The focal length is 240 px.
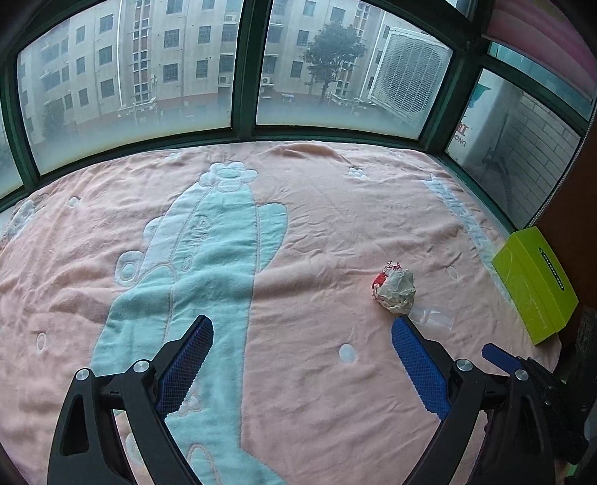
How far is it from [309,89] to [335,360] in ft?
1.807

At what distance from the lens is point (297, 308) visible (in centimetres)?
24.7

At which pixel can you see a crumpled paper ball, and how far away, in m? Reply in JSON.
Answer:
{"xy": [395, 289], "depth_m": 0.224}

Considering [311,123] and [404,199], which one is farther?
[311,123]

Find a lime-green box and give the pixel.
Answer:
(537, 285)

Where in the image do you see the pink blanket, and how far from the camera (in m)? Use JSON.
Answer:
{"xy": [320, 230], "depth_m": 0.333}

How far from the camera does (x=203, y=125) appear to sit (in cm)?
45.9

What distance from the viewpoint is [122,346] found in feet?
0.582

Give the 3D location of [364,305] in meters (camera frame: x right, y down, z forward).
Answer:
(0.077, 0.073, 0.261)

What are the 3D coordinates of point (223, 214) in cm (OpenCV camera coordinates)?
(-10.6, -4.0, 32.4)

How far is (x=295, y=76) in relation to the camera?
440 mm

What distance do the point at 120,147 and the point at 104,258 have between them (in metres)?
0.328

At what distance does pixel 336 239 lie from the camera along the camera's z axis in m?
0.325

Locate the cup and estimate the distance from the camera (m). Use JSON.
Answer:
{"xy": [433, 318], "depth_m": 0.260}

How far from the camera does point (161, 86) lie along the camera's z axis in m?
0.352

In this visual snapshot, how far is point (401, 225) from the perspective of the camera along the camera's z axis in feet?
1.223

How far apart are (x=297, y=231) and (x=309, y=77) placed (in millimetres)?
392

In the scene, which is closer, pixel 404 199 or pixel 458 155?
pixel 404 199

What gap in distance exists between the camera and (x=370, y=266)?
0.992 feet

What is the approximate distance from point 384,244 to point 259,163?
0.885 feet

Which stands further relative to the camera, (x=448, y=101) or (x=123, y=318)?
(x=448, y=101)
